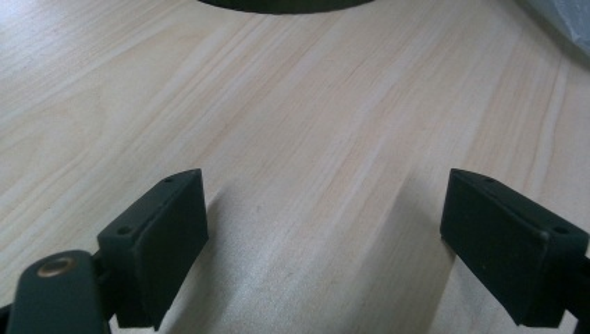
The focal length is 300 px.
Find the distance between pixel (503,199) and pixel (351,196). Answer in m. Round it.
~0.05 m
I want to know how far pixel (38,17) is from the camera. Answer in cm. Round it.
It's about 16 cm away.
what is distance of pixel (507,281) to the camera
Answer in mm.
Roughly 68 mm from the viewpoint.
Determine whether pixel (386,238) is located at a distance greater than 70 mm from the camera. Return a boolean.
True
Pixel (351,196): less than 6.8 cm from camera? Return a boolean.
False
